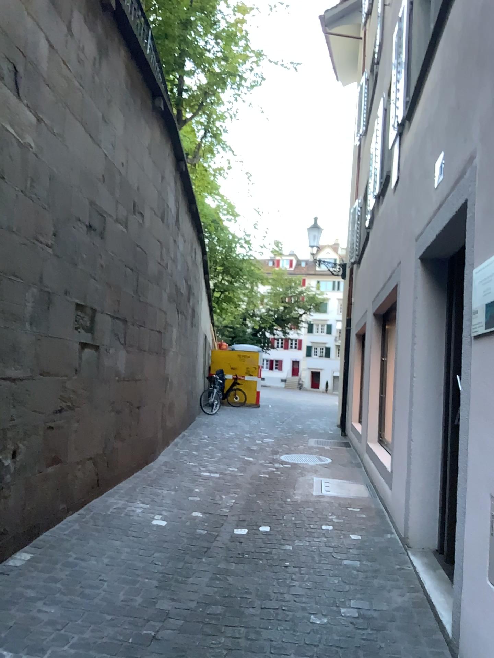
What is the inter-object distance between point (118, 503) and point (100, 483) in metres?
0.40

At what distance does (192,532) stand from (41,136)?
300 cm

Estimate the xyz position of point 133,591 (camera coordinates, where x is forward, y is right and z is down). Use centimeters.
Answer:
(300, -61, 147)

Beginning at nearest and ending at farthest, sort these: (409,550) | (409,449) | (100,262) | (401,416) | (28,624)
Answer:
(28,624)
(409,550)
(409,449)
(401,416)
(100,262)

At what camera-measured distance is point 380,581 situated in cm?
324

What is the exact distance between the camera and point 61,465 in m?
4.03

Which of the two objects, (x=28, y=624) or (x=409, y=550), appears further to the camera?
(x=409, y=550)

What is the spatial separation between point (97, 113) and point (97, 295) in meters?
1.55

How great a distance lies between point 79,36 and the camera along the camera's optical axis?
14.0 feet

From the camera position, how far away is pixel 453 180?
2908 millimetres

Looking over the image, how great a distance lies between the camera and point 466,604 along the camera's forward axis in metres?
2.20

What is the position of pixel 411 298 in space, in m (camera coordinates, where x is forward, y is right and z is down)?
(4.14, 1.25, -0.18)

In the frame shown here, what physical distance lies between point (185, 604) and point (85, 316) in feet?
8.06

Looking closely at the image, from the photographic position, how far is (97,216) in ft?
15.5

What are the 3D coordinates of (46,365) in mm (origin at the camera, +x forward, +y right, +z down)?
(3787, -1374, 297)

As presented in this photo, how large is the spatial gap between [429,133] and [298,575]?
298 cm

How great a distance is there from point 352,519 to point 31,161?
365 cm

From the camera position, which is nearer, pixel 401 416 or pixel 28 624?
pixel 28 624

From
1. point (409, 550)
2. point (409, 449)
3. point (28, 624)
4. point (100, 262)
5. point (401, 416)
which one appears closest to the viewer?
point (28, 624)

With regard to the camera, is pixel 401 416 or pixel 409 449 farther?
pixel 401 416

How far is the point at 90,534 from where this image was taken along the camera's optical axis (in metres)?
3.77

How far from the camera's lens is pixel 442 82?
3.30m

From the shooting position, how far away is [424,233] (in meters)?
3.56
